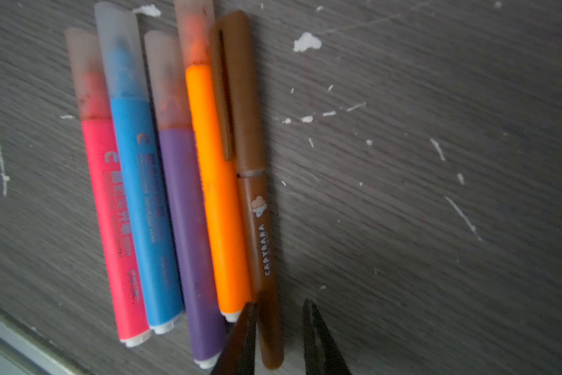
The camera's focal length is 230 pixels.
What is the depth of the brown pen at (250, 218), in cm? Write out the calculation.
Actual size: about 13.6 cm
Edge pixels: (227, 15), (267, 367)
Apparent size = sqrt((267 - 227)^2 + (367 - 15)^2) = 354 px
Depth = focal length * actual size / apparent size = 230 * 13.6 / 354 = 8.8 cm
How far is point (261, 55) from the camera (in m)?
0.098
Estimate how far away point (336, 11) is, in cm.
9.2
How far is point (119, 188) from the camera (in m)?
0.103
